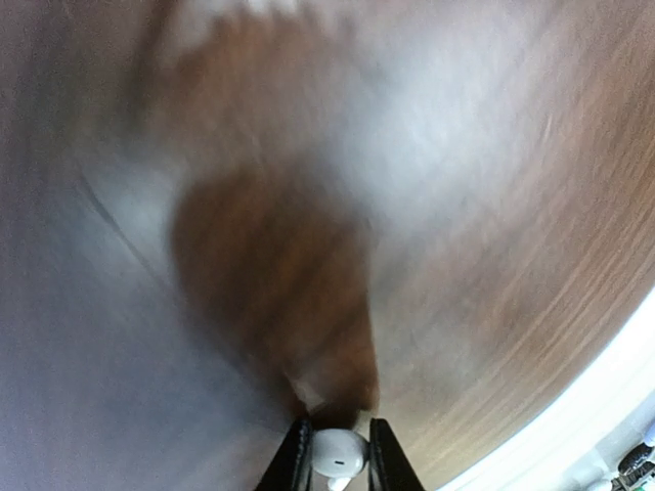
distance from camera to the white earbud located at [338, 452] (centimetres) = 8.1
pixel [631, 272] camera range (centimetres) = 9.0
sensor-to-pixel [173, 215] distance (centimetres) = 5.6
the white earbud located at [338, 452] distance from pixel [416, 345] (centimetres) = 3.5
